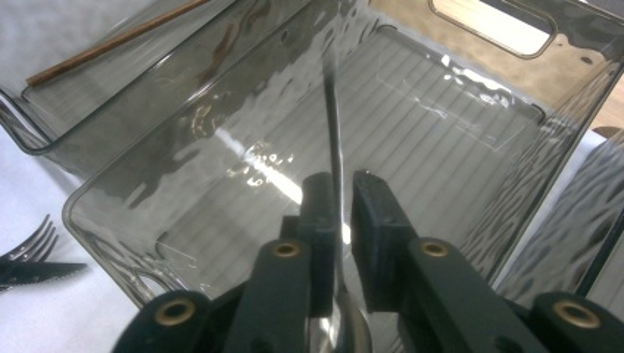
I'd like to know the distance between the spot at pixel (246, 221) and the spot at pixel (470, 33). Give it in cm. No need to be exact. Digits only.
21
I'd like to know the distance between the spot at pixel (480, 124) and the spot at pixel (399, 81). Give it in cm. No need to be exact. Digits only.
7
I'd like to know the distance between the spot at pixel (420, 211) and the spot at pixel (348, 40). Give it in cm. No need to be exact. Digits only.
14
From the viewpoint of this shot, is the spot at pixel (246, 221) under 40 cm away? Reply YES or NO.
YES
